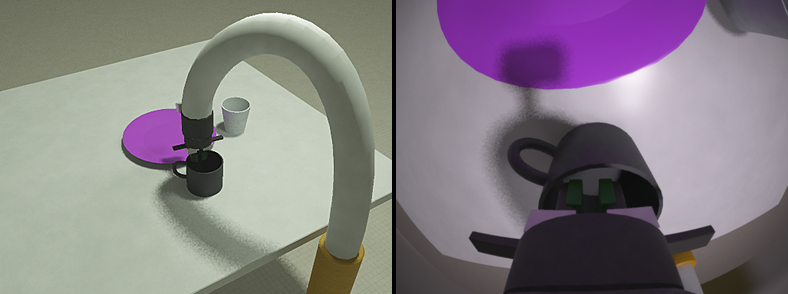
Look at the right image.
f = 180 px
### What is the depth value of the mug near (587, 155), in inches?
4.3 inches

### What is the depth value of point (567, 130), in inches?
6.6 inches

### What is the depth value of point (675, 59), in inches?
5.5 inches

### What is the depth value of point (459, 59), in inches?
5.1 inches

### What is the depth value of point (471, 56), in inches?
4.5 inches

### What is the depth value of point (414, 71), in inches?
4.9 inches

